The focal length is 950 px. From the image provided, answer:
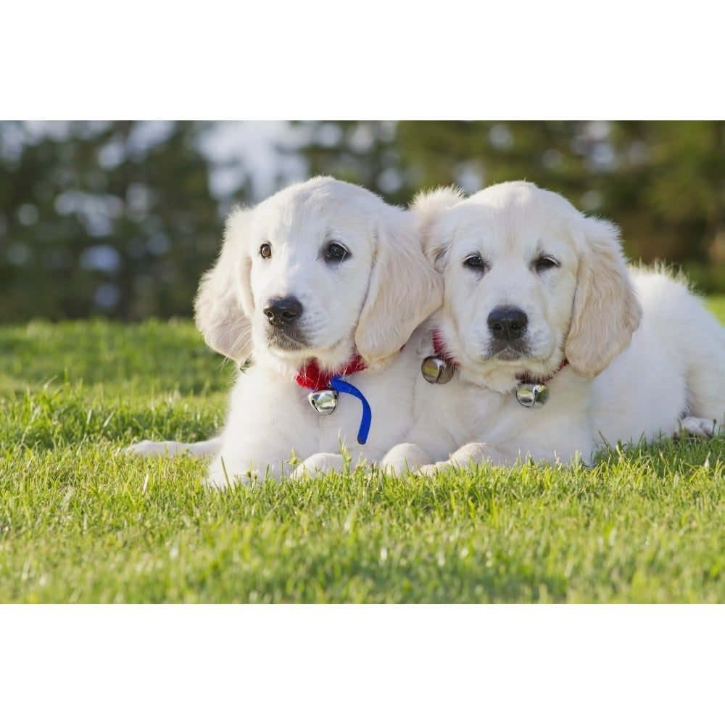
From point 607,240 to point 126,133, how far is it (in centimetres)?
1834

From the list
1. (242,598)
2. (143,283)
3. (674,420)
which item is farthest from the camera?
(143,283)

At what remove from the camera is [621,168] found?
1644 cm

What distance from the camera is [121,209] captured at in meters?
20.5

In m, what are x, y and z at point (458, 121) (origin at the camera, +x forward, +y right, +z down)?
(18.14, 1.83, -4.58)

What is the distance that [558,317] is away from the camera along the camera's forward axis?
12.8ft

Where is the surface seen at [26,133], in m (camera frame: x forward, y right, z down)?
(20.31, -7.16, -4.89)

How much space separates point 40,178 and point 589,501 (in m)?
19.1

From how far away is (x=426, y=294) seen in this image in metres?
3.90

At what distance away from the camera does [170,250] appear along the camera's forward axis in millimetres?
20203

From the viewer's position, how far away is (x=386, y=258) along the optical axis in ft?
12.7

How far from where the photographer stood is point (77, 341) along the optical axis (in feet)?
24.8

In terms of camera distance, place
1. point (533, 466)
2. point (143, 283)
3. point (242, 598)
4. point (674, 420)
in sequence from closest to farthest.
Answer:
point (242, 598)
point (533, 466)
point (674, 420)
point (143, 283)

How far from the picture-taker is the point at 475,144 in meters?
17.7

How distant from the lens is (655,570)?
2658 millimetres

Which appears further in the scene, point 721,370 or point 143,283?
point 143,283

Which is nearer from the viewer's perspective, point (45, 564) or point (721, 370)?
point (45, 564)

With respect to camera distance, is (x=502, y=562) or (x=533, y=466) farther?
(x=533, y=466)

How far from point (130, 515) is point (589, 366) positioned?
6.30ft

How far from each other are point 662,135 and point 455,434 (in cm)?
1373

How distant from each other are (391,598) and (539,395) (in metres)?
1.65

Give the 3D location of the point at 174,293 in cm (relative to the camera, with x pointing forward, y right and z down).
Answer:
(1981, -391, -144)

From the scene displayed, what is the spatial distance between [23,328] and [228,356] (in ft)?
17.8
